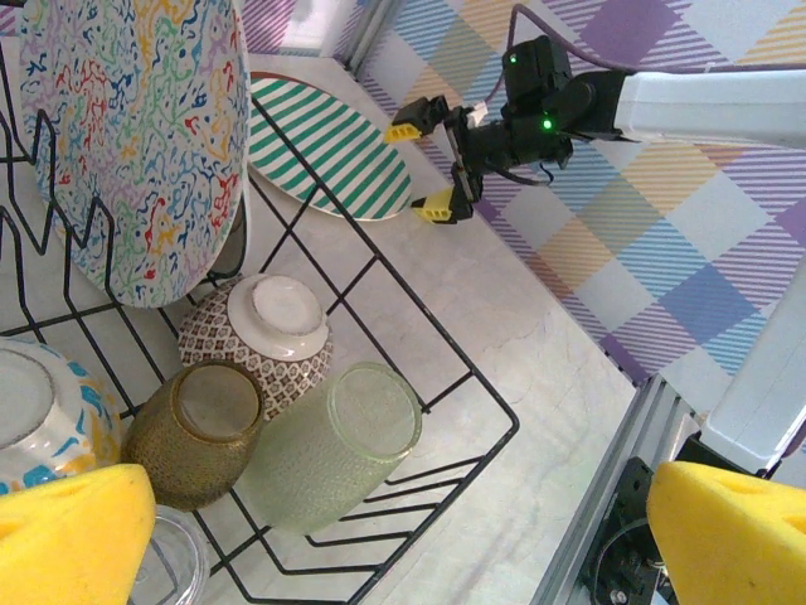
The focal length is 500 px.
Prompt: Suppose a grasp at the current spot misses the amber cup. Seen from the camera, which side of the empty grasp is the amber cup on, right or left? Answer in JSON.
Response: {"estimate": "left"}

Prompt: If the image were flipped top to bottom before planning, on which side, left or right, would the amber cup appear? Answer in JSON.
Response: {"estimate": "left"}

Prompt: To slide the plate located at <141, 82> toward the centre of the photo, which side of it should you push on, left or right? Answer in JSON.
Response: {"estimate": "left"}

